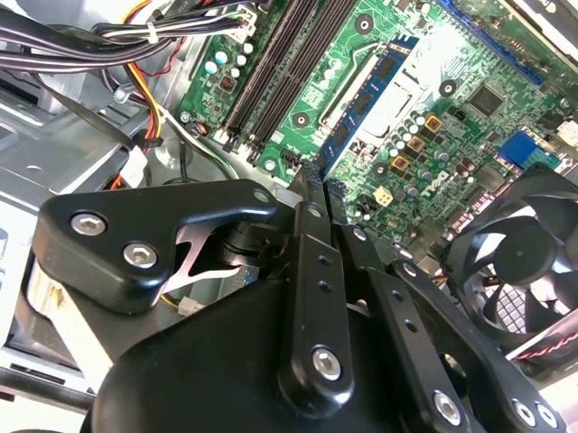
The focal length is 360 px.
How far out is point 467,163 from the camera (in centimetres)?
27.3

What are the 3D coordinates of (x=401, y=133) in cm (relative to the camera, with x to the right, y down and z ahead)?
(8.5, -6.0, 26.6)

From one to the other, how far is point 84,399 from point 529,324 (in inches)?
9.45

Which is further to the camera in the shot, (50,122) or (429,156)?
(429,156)

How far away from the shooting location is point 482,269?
23.2 centimetres

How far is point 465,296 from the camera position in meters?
0.233

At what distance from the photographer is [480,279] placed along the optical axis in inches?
9.05

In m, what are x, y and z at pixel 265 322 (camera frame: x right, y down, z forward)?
(-0.004, 0.023, 0.075)

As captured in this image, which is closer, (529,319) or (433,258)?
(529,319)

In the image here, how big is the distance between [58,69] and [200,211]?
5.39 inches

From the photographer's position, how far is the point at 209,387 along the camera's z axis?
0.187 ft

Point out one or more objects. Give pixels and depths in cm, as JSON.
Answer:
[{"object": "black round cooling fan", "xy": [515, 253], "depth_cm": 21.0}]

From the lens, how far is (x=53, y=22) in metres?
0.244

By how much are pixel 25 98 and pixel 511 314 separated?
35.3cm

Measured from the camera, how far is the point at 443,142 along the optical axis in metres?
0.271

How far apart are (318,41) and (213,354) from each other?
221 millimetres

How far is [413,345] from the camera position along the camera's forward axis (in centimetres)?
7.6
